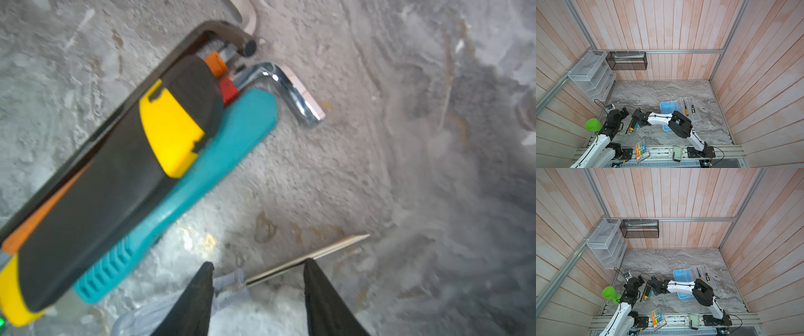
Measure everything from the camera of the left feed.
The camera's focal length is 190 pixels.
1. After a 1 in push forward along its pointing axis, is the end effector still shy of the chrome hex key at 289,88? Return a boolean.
true
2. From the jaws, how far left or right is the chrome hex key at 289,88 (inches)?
0.8 in right
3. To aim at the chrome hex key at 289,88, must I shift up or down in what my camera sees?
up
